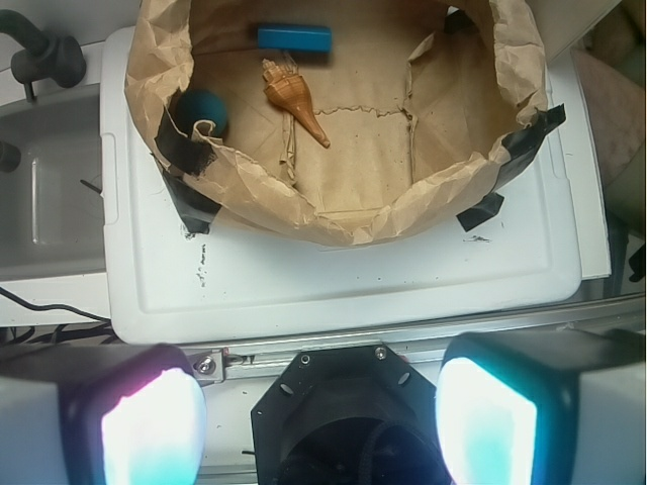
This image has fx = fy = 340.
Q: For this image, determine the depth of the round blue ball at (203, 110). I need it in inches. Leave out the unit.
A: 10.7
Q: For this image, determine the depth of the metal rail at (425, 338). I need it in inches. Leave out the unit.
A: 11.0
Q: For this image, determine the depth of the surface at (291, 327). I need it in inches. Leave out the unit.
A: 11.1
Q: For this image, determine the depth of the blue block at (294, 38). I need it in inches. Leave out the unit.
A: 10.6
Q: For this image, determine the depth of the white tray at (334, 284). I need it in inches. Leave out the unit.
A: 11.2
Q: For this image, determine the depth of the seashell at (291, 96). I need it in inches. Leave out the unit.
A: 10.6
